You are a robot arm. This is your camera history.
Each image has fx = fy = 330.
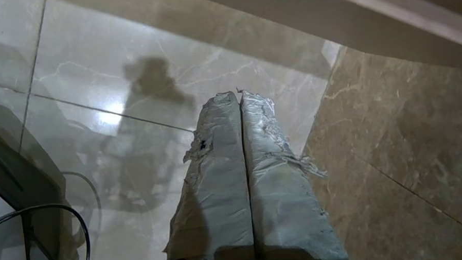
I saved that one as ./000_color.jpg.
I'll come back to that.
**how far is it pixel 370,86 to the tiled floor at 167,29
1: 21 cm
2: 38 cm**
2

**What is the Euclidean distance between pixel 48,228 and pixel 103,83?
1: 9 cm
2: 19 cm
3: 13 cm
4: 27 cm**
4

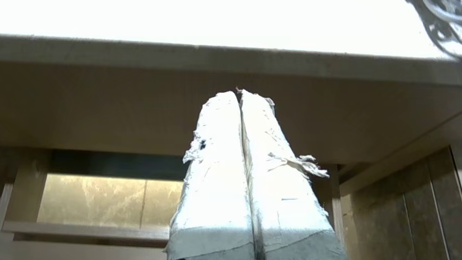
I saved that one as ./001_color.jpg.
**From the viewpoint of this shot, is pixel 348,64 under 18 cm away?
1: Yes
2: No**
2

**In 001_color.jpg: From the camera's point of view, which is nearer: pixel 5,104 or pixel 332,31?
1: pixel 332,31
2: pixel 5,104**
1

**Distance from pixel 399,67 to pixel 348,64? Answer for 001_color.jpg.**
5 cm.

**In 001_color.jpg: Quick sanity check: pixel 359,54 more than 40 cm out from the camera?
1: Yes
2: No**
2

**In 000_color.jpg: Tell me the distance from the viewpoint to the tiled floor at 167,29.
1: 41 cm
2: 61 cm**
2

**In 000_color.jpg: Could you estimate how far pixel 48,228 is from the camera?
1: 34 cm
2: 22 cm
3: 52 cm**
3

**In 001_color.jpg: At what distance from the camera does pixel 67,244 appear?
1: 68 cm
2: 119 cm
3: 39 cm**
1

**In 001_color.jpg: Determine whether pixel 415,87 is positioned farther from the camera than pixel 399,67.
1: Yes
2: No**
1

